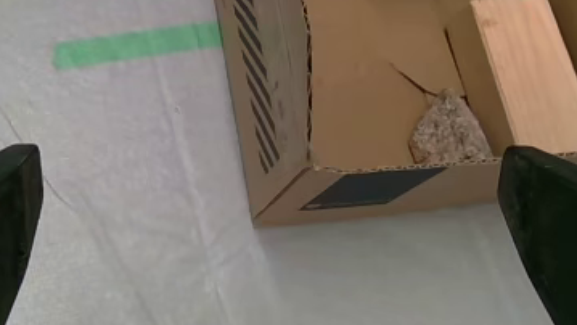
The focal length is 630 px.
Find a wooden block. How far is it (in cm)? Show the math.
Pixel: (521, 82)
Opposite edges: (467, 100), (571, 61)
Size in the image = sqrt((571 - 467)**2 + (100 - 61)**2) = 111 px
True size ~ 6.8 cm
Depth = focal length * true size / size in the image = 630 * 6.8 / 111 = 38.6 cm
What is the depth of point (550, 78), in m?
0.397
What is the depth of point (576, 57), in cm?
41.8
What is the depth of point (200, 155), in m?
0.379
